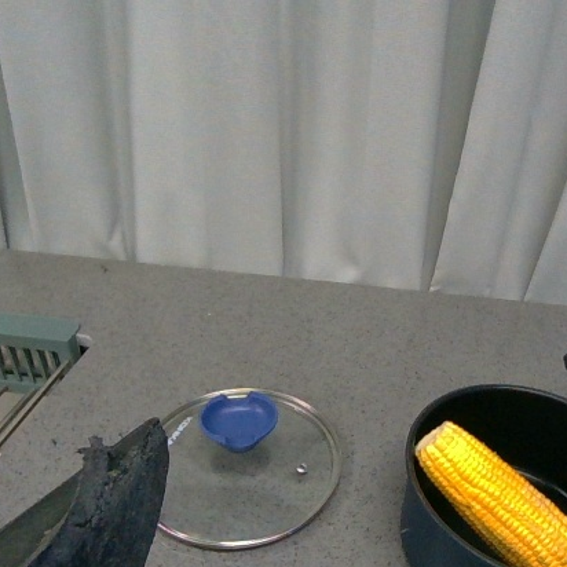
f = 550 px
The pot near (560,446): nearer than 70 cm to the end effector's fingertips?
Yes.
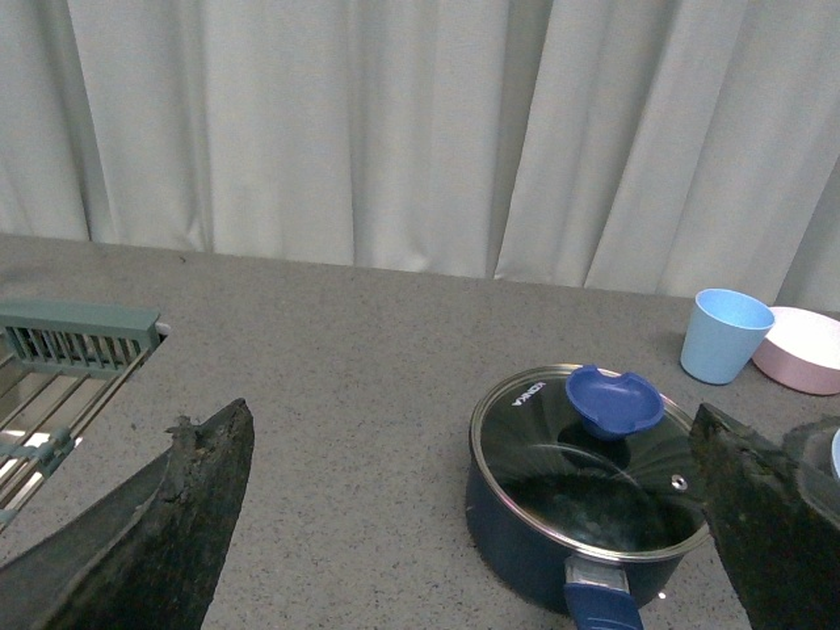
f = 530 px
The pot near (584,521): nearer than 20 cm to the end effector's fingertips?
No.
